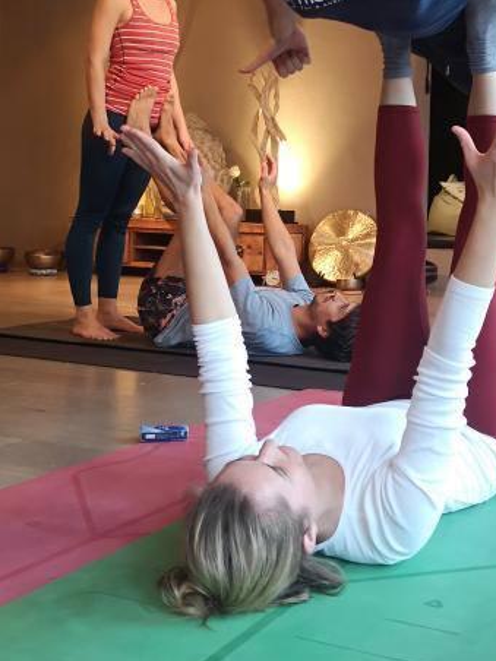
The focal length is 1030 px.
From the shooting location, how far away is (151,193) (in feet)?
23.9

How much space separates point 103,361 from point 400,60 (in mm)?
1841

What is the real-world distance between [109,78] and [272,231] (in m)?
0.99

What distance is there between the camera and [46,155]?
8311 millimetres

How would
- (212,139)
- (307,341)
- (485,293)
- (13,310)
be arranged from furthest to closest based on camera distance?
1. (212,139)
2. (13,310)
3. (307,341)
4. (485,293)

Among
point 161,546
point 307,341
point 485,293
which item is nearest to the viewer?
point 485,293

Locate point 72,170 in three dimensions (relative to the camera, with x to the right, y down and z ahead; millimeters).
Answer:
(-1381, -1266, 8167)

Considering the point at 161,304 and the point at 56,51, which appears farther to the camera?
the point at 56,51

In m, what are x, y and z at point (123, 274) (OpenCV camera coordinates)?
(-0.87, -0.40, 7.36)

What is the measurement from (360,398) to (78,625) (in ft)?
2.70

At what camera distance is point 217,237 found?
356 cm

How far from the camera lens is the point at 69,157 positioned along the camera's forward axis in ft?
26.8

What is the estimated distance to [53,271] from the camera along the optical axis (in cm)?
772

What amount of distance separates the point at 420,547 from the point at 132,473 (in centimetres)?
76

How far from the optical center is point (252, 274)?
22.3 ft

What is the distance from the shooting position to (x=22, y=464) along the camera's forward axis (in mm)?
2364

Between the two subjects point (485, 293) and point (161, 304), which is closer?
point (485, 293)

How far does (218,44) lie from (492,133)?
18.8ft

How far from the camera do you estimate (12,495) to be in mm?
2109

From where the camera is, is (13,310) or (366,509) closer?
(366,509)

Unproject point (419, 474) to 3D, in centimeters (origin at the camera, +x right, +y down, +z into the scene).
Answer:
(26, 21, 157)

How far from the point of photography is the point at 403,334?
2.10 m

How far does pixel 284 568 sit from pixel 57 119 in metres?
7.24
